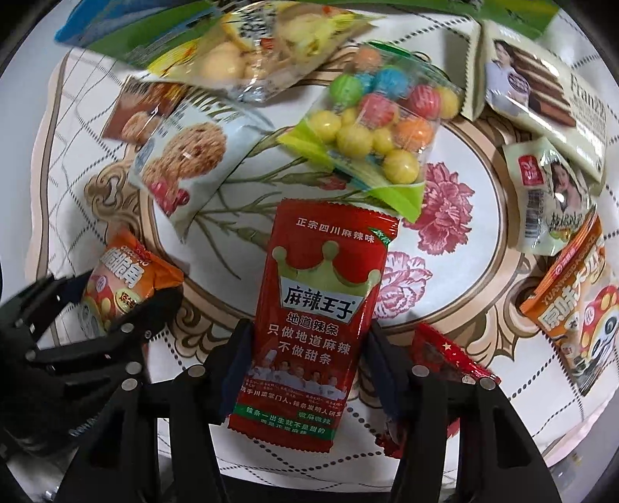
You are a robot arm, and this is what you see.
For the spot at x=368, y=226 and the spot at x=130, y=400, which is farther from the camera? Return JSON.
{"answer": "spot at x=368, y=226"}

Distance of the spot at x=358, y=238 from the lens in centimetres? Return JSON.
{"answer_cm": 10.2}

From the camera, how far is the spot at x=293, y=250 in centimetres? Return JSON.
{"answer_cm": 10.5}

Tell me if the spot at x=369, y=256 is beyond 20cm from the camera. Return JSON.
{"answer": false}

